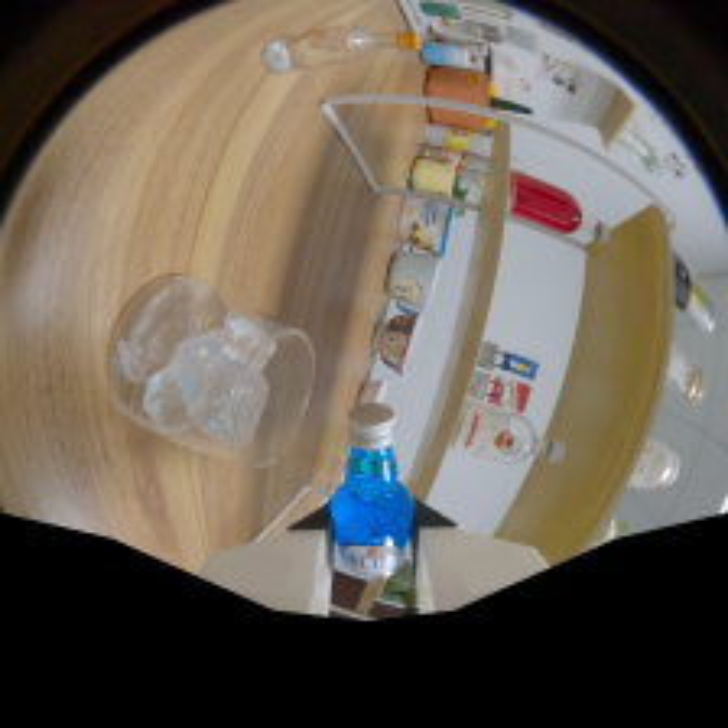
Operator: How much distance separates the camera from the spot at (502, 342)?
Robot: 184.2 centimeters.
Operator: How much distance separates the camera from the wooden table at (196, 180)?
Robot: 10.5 centimeters.
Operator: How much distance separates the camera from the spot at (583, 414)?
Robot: 24.0 centimeters.
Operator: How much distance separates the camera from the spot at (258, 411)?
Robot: 13.5 centimeters.
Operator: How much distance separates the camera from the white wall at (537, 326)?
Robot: 175.8 centimeters.
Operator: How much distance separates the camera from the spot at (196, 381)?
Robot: 9.0 centimeters.
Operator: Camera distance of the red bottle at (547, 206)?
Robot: 14.8 centimeters.
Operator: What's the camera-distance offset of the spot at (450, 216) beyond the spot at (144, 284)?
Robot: 38.0 centimeters.
